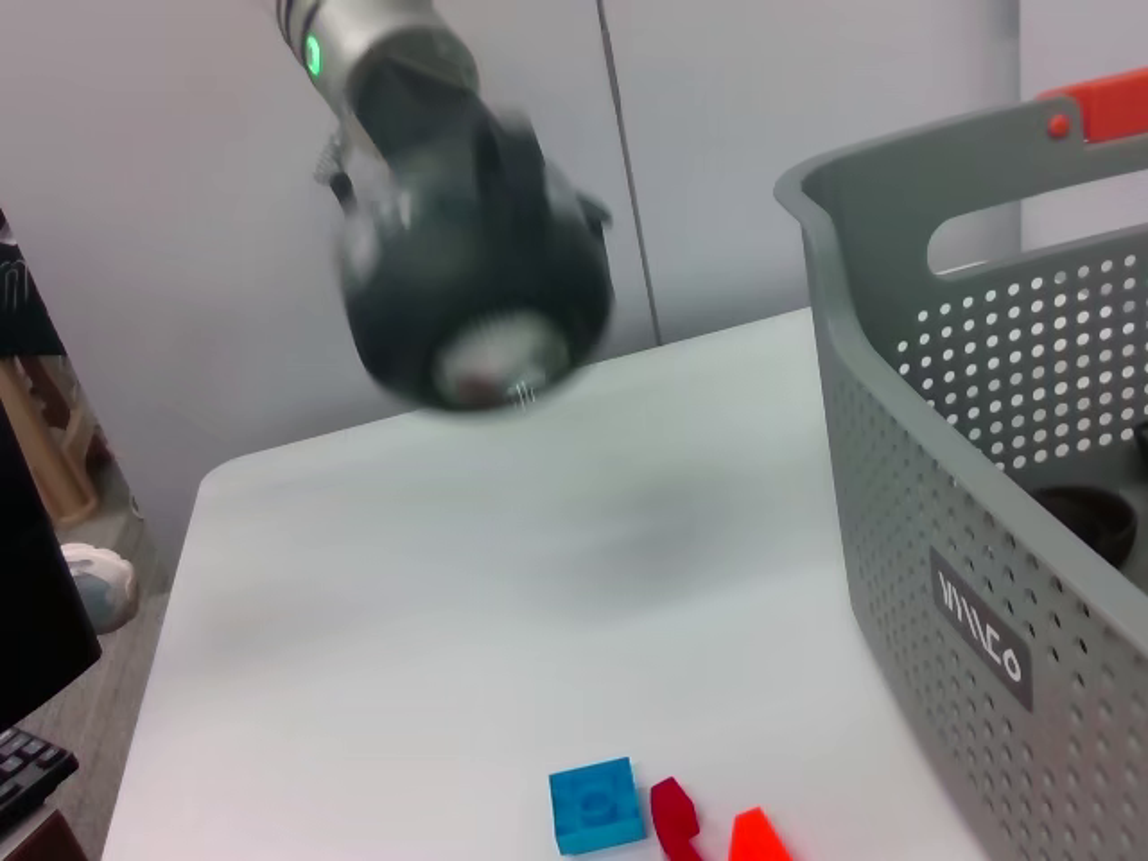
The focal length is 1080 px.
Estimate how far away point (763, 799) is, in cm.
39.1
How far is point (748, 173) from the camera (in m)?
0.788
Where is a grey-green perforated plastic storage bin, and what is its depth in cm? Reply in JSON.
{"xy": [987, 384], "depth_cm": 47.7}
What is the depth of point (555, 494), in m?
0.616
